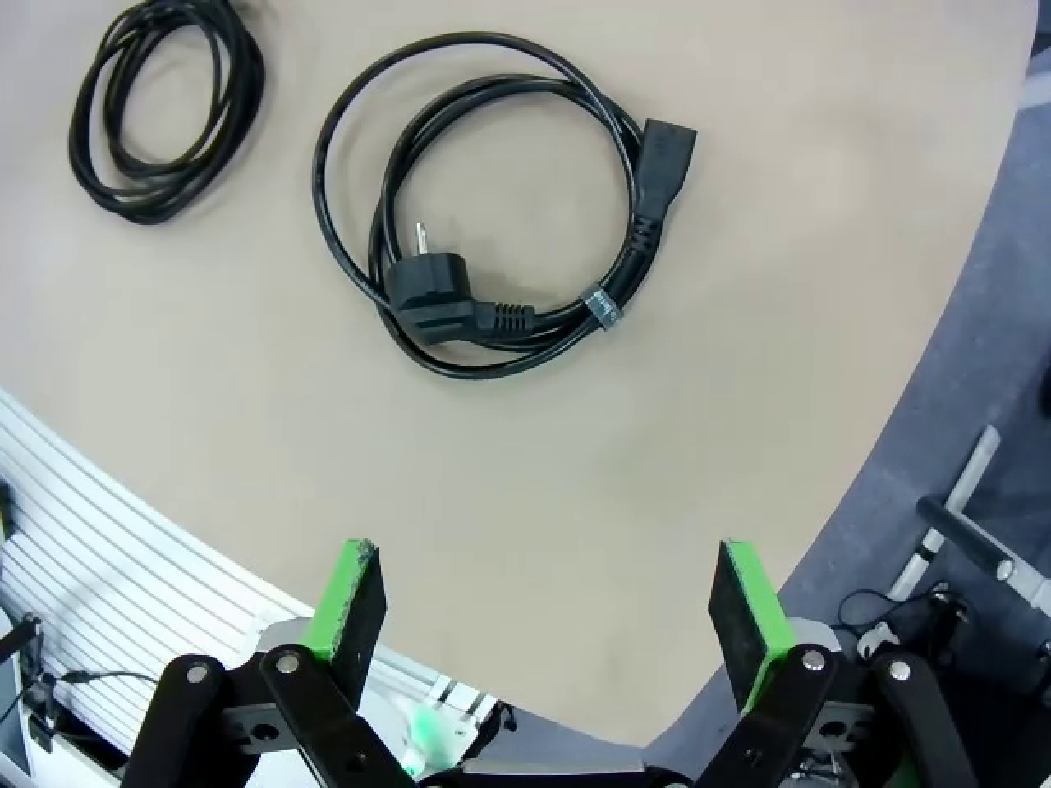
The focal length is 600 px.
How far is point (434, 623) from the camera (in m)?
0.33
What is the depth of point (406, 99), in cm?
26.9
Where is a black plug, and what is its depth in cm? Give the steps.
Pixel: (436, 307)
Endpoints: (394, 262), (494, 337)
Size in the image = √((494 - 394)² + (337 - 262)²) = 125 px
True size ≈ 5.6 cm
Depth = focal length × true size / size in the image = 600 × 5.6 / 125 = 26.9 cm
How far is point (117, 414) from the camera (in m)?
0.32
